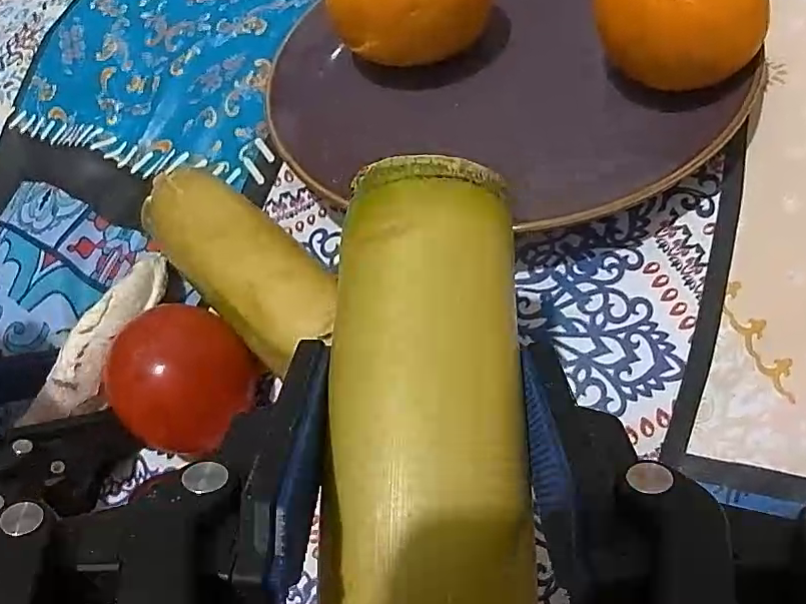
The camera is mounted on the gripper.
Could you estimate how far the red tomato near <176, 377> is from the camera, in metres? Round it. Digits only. 0.17
